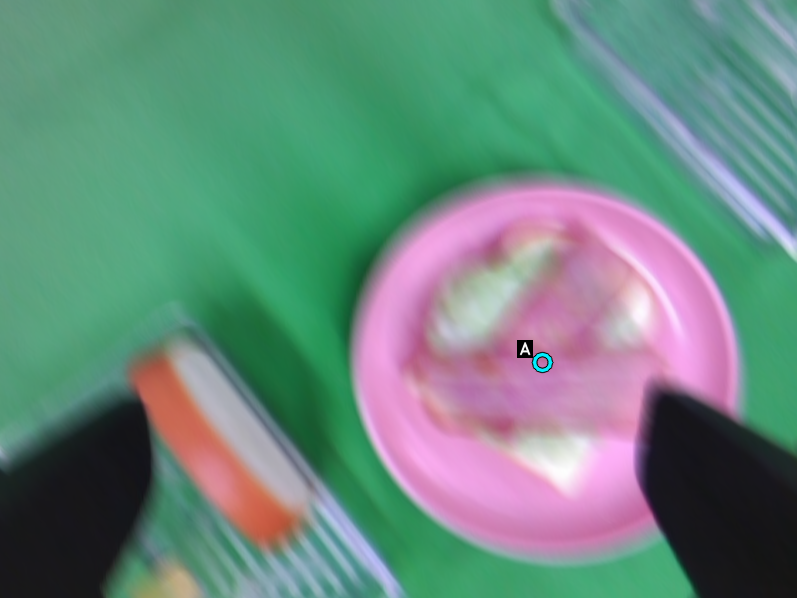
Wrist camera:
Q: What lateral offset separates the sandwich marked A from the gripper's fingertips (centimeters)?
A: 8.3 to the right
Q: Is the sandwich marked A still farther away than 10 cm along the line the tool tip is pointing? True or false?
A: True
